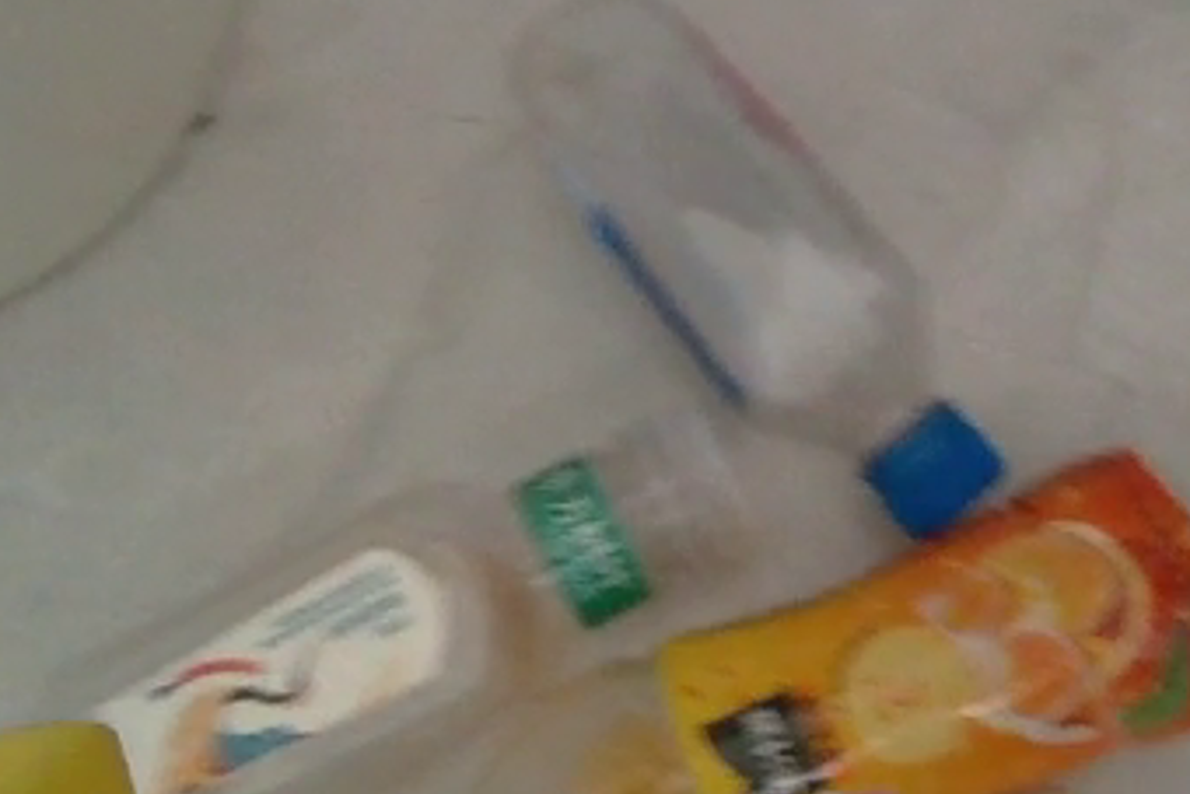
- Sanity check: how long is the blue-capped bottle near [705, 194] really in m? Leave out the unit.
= 0.164
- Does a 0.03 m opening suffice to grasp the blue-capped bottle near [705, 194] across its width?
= No.
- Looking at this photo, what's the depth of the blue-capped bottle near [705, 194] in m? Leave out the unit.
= 0.343
